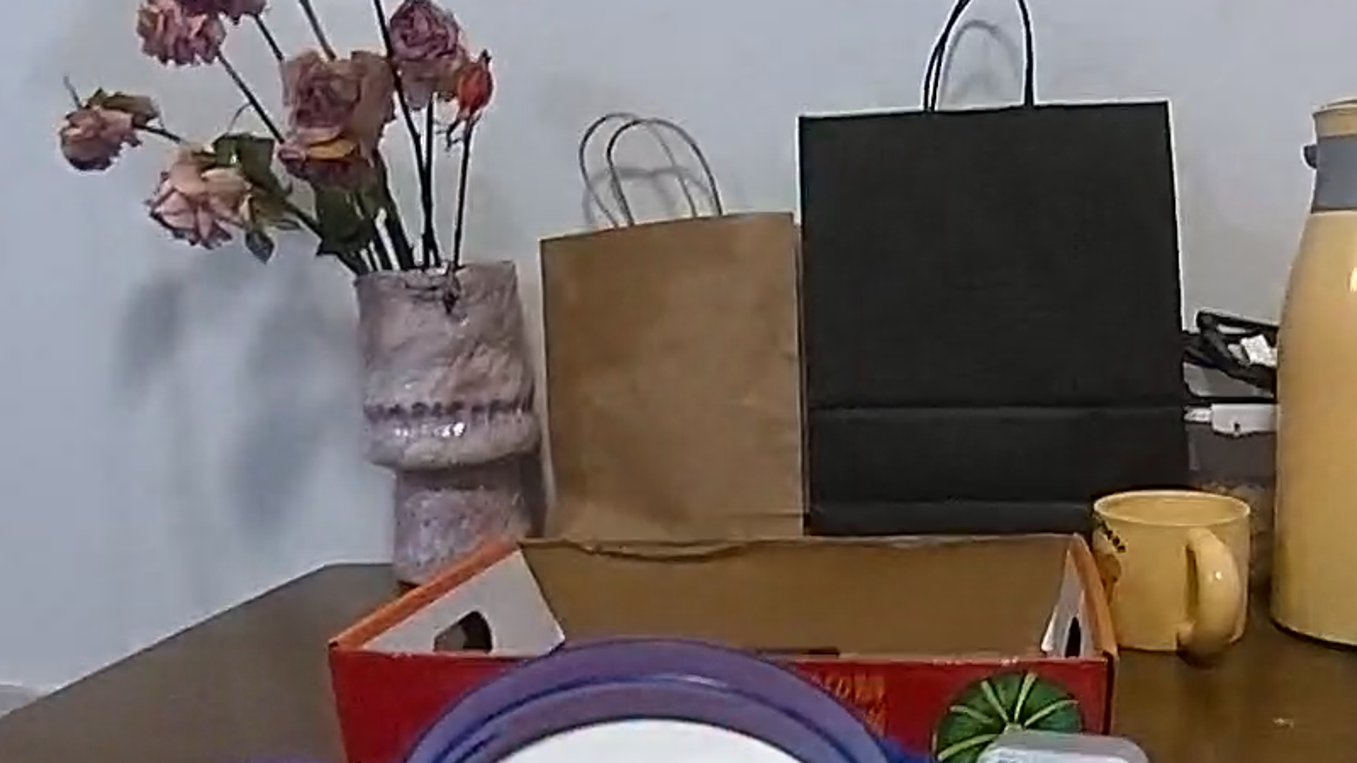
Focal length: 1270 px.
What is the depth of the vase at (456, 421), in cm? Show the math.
True size: about 12.6 cm
Edge pixels: (365, 430), (534, 415)
Size in pixels = sqrt((534 - 365)^2 + (430 - 415)^2) = 170 px
Distance from the camera = focal length * true size / size in pixels = 1270 * 12.6 / 170 = 94.1 cm
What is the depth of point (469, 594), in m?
0.672
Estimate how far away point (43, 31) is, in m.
1.087
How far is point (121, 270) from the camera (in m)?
1.108
